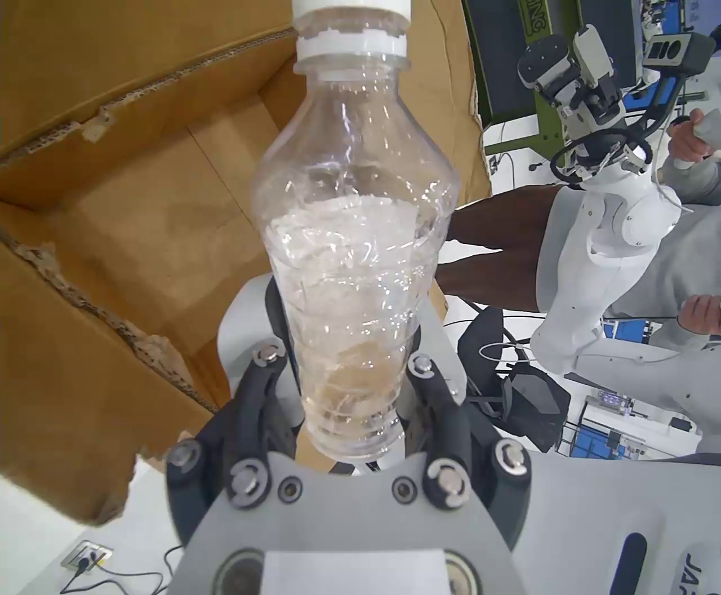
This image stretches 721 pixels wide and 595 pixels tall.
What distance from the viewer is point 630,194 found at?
1.051 feet

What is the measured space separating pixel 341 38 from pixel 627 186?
44.5cm

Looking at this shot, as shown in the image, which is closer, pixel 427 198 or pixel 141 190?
pixel 427 198

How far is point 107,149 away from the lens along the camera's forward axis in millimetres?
213

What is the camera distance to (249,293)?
0.365 ft

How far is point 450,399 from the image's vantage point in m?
0.079

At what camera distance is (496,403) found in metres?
1.353

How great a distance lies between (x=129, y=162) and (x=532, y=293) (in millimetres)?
926

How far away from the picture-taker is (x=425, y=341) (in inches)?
4.07

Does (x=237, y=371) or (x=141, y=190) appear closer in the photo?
(x=237, y=371)

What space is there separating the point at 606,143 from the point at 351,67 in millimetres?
391

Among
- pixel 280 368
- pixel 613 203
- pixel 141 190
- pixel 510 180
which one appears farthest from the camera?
pixel 510 180

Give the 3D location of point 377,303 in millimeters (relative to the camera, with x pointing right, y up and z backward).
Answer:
(8, -1, -86)

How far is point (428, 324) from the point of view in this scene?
0.109 metres

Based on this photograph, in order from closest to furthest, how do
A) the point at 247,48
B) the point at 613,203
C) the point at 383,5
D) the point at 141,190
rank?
the point at 383,5
the point at 247,48
the point at 141,190
the point at 613,203

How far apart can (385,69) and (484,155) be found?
0.305 metres

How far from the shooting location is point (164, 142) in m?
0.292

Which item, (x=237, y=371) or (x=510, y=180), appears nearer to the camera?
(x=237, y=371)

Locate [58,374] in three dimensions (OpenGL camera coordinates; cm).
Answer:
(-13.5, -3.4, -11.4)

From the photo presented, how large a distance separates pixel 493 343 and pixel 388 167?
59.75 inches

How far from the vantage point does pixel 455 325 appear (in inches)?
72.86

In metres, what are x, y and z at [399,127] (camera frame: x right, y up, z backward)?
(0.013, 0.048, -0.073)

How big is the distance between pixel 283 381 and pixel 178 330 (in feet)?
1.046
